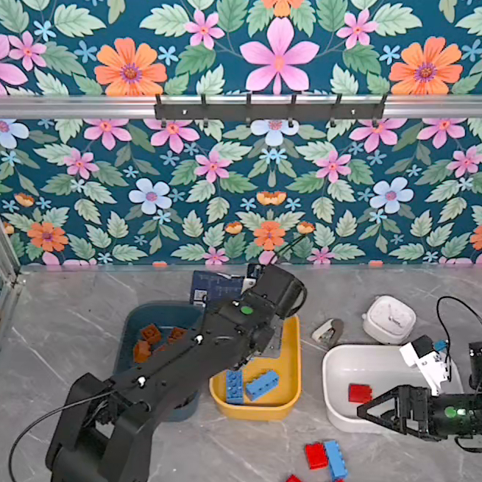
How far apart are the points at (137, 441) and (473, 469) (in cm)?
66.4
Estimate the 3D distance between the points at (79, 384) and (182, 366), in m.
0.111
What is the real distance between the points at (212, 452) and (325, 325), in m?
0.344
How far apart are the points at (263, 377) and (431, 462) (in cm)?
32.9
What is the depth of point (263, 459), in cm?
94.2
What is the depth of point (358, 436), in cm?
96.4
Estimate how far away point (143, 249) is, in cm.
122.2
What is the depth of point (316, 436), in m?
0.968
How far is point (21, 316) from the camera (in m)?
1.156
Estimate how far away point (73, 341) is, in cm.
110.2
